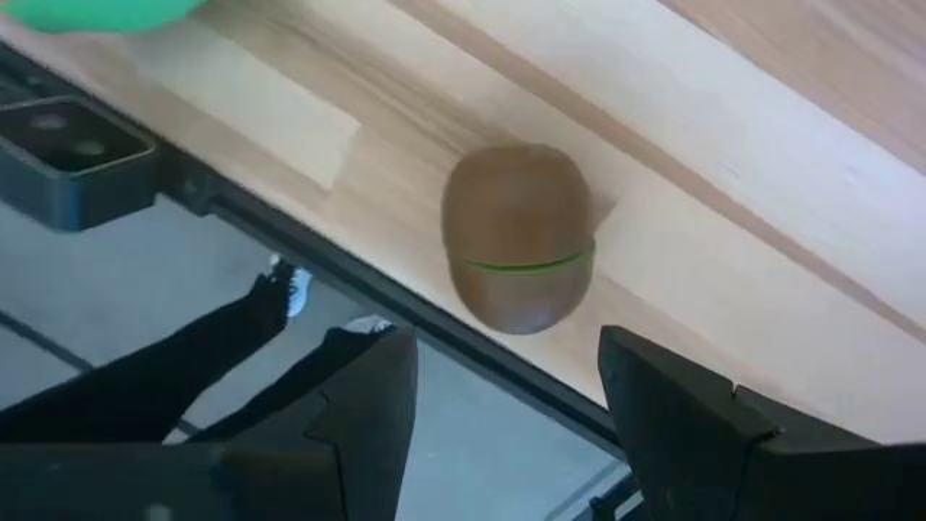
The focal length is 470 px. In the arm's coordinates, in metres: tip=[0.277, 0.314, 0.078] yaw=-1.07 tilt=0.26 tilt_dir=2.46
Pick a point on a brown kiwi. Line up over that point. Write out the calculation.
Brown kiwi: at (517, 236)
Spot straight below the gripper: (530, 267)
Offset right in the picture: about -0.004 m
Offset up in the picture: about 0.009 m
Picture right, in the arm's axes = (cos(yaw), sin(yaw)) = (cos(-1.07), sin(-1.07)) = (0.480, -0.877)
Picture up, in the arm's axes = (-sin(yaw), cos(yaw)) = (0.877, 0.480)
Move = offset right * picture right + offset up * picture up = -0.004 * (0.480, -0.877) + 0.009 * (0.877, 0.480) = (0.006, 0.008) m
Goal = tip + move = (0.277, 0.314) + (0.006, 0.008) = (0.283, 0.322) m
Distance to move = sqrt(0.006^2 + 0.008^2) = 0.010 m
Lined up already (within 0.02 m)? 0.010 < 0.02, so yes
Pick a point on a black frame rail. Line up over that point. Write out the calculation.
Black frame rail: at (362, 275)
Spot straight below the gripper: (530, 267)
Offset right in the picture: about -0.079 m
Offset up in the picture: about -0.033 m
Picture right, in the arm's axes = (cos(yaw), sin(yaw)) = (cos(-1.07), sin(-1.07)) = (0.480, -0.877)
Picture up, in the arm's axes = (-sin(yaw), cos(yaw)) = (0.877, 0.480)
Move = offset right * picture right + offset up * picture up = -0.079 * (0.480, -0.877) + (-0.033) * (0.877, 0.480) = (-0.067, 0.053) m
Goal = tip + move = (0.277, 0.314) + (-0.067, 0.053) = (0.210, 0.367) m
Distance to move = sqrt((-0.067)^2 + 0.053^2) = 0.085 m
Lined up already (within 0.02 m)? 0.085 >= 0.02, so no
